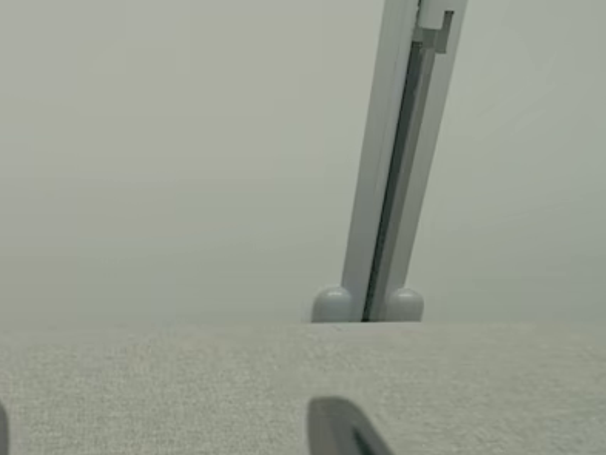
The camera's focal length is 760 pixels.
What is the depth value of the spot at x=531, y=193?
a) 80.9 cm
b) 36.4 cm
c) 54.3 cm
a) 80.9 cm
From the camera, how far is the spot at x=531, y=389?
a) 18.6 cm
b) 39.2 cm
b) 39.2 cm
Is the spot at x=181, y=352 nearer to the camera than the spot at x=13, y=404, or the other way round?
a) the spot at x=181, y=352
b) the spot at x=13, y=404
b) the spot at x=13, y=404
Determine the distance from the spot at x=531, y=193 to the spot at x=128, y=332.
a) 50.5 cm
b) 109.3 cm
c) 510.9 cm
d) 236.3 cm
a) 50.5 cm
Say the depth of the spot at x=8, y=60.
a) 38.4 cm
b) 65.3 cm
b) 65.3 cm
Find the distance between the spot at x=447, y=26 and the camera.
a) 141.8 cm
b) 274.3 cm
c) 73.3 cm
d) 37.9 cm
c) 73.3 cm
